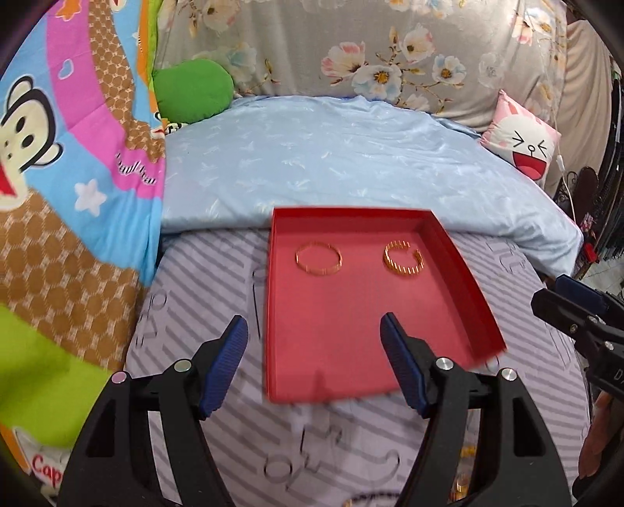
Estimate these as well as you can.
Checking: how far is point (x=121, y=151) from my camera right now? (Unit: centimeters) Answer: Around 32.4 centimeters
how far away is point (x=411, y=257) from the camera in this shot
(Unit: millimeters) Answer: Around 328 millimeters
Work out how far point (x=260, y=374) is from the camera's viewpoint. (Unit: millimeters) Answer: Around 209 millimeters
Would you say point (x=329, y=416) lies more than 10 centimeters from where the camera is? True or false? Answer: True
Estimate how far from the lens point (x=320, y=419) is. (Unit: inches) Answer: Around 7.1 inches
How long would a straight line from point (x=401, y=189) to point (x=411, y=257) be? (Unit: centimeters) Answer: Around 14.4 centimeters
